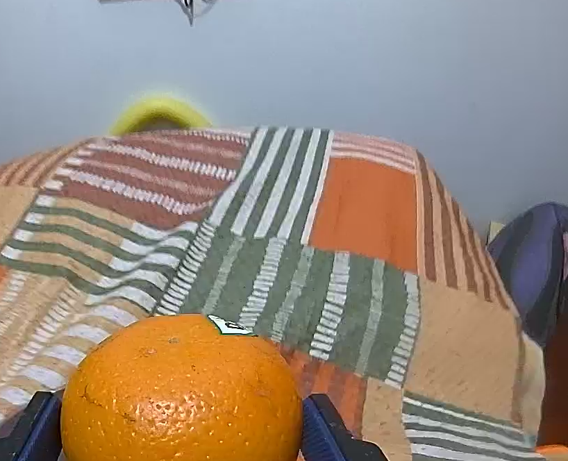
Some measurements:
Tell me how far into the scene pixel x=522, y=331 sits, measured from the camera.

~381 mm

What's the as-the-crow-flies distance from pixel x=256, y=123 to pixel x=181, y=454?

~1181 mm

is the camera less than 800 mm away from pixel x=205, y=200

yes

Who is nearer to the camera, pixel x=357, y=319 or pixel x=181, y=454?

pixel x=181, y=454

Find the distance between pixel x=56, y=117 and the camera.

~1167 mm

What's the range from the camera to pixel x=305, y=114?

~1195 mm

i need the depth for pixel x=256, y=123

~1206 mm

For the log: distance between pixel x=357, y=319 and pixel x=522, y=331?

~193 mm

